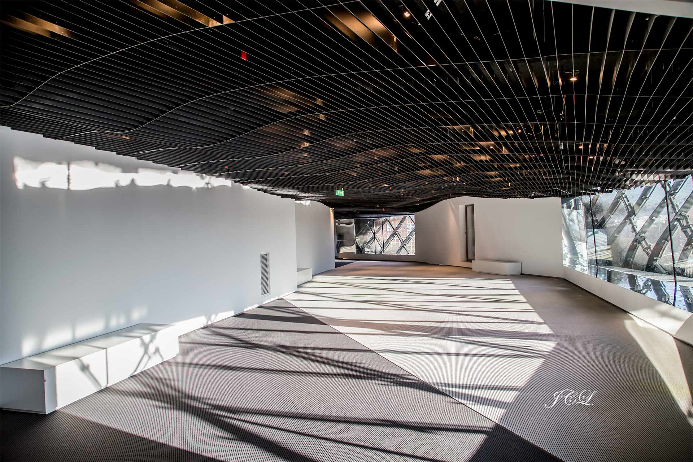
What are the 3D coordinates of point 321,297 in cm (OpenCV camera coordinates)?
(-92, 248, 1502)

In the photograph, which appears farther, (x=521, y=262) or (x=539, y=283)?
(x=521, y=262)

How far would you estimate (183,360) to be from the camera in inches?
298

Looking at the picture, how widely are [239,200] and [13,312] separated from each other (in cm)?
694

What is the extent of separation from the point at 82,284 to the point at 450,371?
6348mm

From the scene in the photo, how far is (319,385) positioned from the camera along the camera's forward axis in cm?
623

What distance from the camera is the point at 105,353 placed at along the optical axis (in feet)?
20.6

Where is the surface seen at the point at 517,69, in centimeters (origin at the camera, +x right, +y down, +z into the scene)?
(191, -181, 455)

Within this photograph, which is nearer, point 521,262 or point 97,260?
point 97,260

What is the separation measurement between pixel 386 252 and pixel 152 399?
32438mm

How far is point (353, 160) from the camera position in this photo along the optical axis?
9.82 metres

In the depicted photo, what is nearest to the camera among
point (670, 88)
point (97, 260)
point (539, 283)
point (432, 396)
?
point (670, 88)

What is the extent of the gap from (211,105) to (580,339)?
8273 millimetres

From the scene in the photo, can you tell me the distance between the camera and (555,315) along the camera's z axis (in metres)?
10.9

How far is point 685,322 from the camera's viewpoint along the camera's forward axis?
8.16 m

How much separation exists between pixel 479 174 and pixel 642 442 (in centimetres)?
923

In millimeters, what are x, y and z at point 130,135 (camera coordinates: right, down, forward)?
(-3463, -1525, 6504)

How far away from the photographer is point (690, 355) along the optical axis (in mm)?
7250

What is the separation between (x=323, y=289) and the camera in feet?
56.5

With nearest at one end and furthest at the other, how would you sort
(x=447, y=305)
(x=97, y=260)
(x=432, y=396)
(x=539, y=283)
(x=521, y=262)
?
(x=432, y=396), (x=97, y=260), (x=447, y=305), (x=539, y=283), (x=521, y=262)

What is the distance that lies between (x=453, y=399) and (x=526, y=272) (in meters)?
16.9

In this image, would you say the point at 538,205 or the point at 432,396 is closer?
the point at 432,396

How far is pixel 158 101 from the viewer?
511cm
